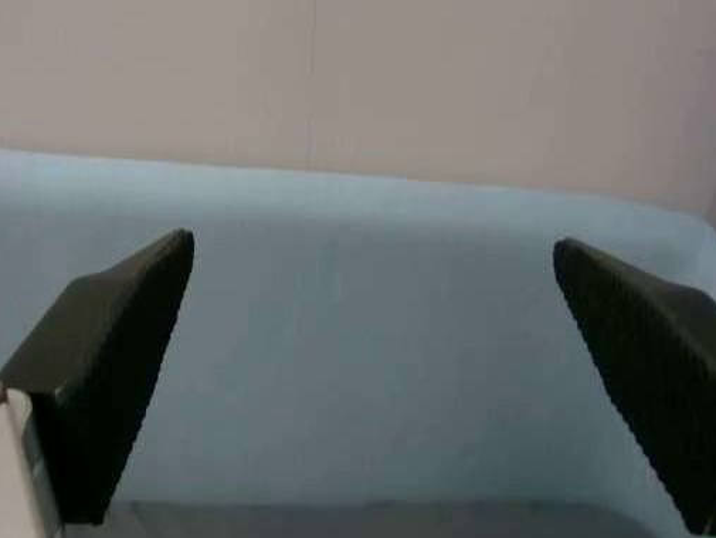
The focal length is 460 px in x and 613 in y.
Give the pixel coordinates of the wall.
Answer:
(312,36)

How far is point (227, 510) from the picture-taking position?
724 millimetres

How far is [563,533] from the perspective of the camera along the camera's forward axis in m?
0.757

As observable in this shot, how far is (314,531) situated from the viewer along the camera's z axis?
715 mm

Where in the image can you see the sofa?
[367, 365]

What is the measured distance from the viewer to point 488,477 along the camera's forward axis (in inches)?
30.15

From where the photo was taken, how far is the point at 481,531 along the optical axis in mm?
744

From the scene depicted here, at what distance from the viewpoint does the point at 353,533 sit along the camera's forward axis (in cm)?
71.7

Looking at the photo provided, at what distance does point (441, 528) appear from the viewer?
743mm

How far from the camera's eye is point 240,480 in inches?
28.39
